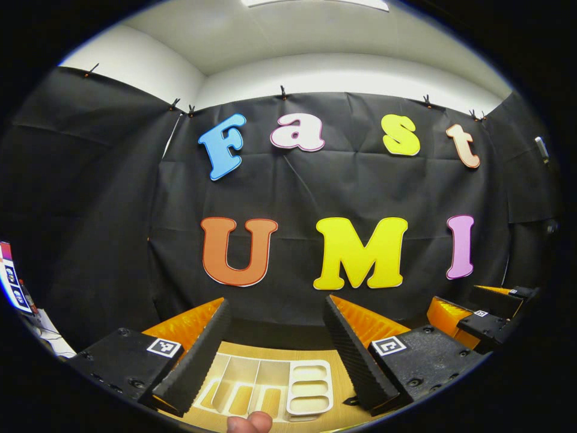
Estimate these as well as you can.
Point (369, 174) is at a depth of 0.608 meters.
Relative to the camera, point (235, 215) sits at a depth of 0.642 meters.
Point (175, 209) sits 0.646 meters from the camera.
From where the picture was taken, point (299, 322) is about 0.582 meters away.
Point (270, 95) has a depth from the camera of 0.720 meters.
